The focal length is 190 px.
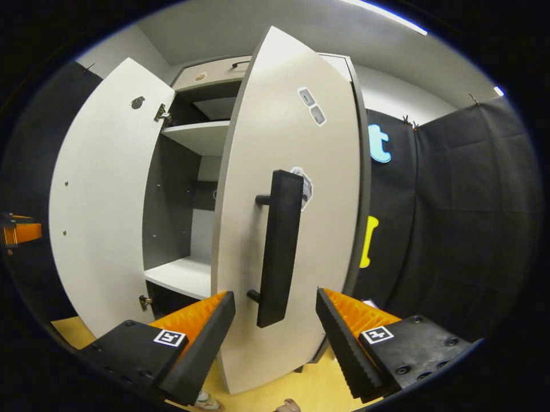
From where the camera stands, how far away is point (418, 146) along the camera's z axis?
853mm

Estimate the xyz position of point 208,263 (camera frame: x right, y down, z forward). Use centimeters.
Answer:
(-23.2, 22.6, 57.8)

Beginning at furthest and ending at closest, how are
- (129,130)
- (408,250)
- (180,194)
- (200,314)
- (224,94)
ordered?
(408,250) → (180,194) → (224,94) → (129,130) → (200,314)

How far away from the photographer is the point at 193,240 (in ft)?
2.06

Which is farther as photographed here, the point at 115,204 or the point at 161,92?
the point at 161,92

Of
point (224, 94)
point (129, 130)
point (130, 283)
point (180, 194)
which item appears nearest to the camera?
point (129, 130)

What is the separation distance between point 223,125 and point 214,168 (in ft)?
0.93

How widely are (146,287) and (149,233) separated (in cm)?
17.7

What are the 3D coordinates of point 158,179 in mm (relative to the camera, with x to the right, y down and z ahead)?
(-319, -84, 426)

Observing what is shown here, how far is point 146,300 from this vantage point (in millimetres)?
355

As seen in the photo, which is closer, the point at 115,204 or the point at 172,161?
the point at 115,204

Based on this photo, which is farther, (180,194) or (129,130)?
(180,194)

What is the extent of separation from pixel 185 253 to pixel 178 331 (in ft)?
1.97

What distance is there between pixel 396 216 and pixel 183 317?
1048mm

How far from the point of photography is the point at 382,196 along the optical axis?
0.86 m

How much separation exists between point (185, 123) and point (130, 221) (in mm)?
378

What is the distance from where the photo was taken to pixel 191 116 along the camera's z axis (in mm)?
507

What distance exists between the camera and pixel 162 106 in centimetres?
35.1

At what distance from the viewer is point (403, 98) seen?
37.48 inches

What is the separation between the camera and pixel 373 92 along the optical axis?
97.6cm

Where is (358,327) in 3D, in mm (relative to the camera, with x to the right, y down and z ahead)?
(48, 77, 74)

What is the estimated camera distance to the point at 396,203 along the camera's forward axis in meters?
0.85
